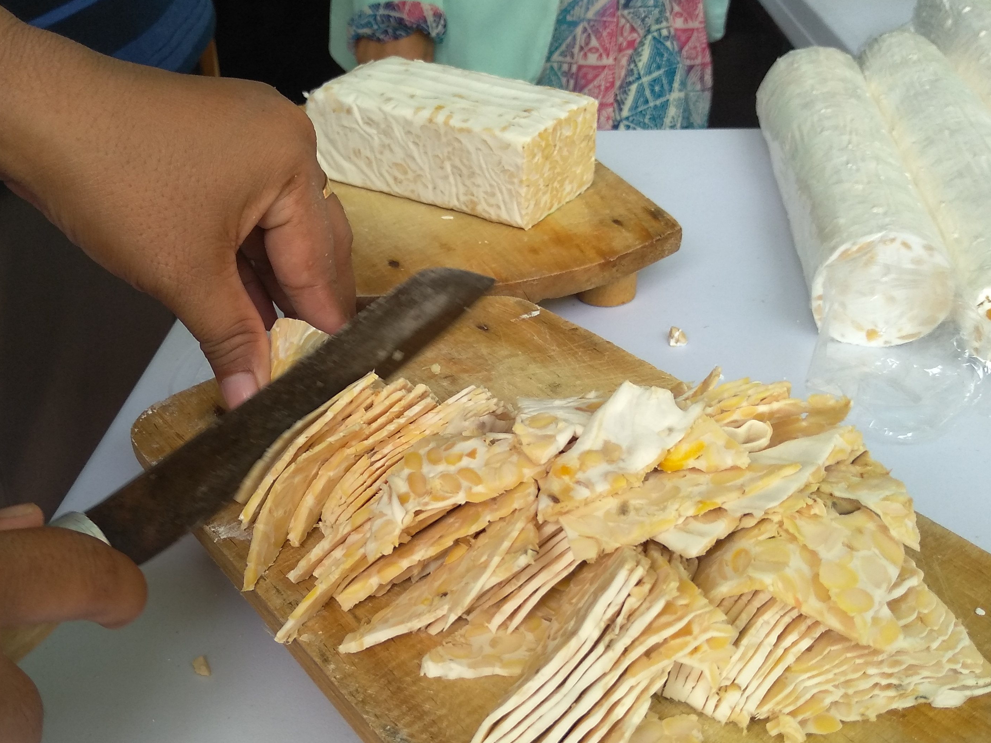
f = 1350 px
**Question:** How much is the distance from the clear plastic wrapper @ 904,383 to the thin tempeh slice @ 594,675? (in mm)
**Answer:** 248 mm

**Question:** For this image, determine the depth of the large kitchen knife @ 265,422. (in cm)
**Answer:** 50.6 cm

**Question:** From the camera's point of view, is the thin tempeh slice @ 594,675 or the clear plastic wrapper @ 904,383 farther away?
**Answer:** the clear plastic wrapper

